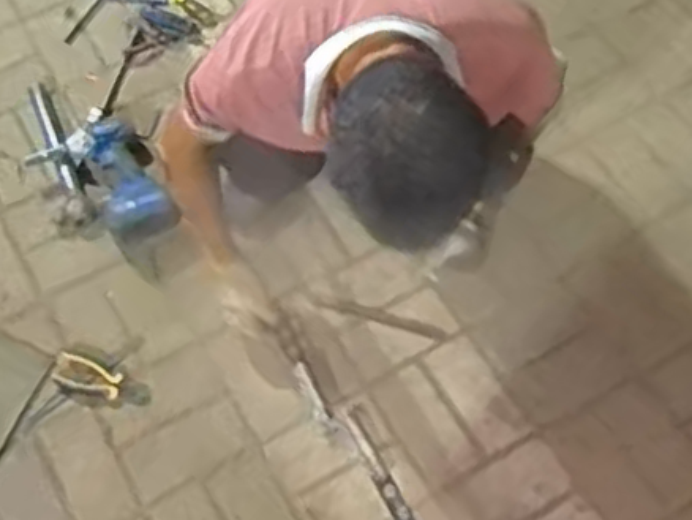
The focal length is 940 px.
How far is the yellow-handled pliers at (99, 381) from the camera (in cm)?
151.3
